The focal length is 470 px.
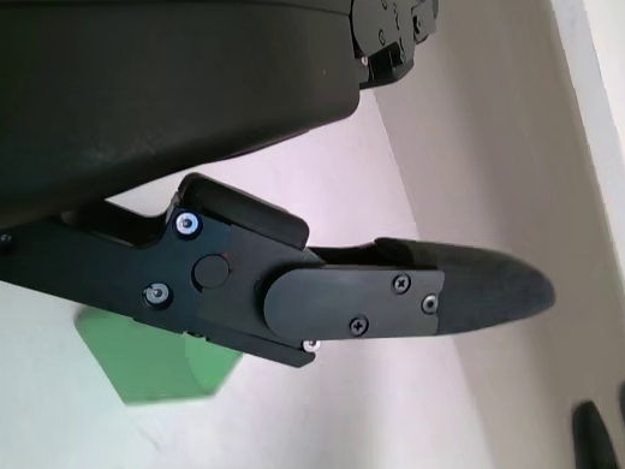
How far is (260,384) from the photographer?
0.294 meters

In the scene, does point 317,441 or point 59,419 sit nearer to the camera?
point 59,419

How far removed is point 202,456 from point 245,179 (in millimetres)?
170

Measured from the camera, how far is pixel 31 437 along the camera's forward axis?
17.4 centimetres

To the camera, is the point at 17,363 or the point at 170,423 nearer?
the point at 17,363

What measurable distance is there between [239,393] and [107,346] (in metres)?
0.098

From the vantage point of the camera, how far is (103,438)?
19.8 cm

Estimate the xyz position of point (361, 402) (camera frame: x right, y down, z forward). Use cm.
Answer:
(4.1, 14.0, 39.9)

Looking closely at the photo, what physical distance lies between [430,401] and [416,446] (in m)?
0.077

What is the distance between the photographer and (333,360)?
1.228 ft

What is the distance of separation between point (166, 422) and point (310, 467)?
0.136 metres

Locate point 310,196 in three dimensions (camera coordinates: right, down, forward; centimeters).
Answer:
(-0.1, -3.2, 39.6)

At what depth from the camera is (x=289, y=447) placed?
307 mm

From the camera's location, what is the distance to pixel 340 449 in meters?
0.358

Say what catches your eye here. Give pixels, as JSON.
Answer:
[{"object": "green block", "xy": [150, 354]}]

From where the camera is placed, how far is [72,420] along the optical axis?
0.188 m

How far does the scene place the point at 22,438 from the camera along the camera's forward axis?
17.1 centimetres

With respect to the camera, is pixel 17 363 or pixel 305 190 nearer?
pixel 17 363
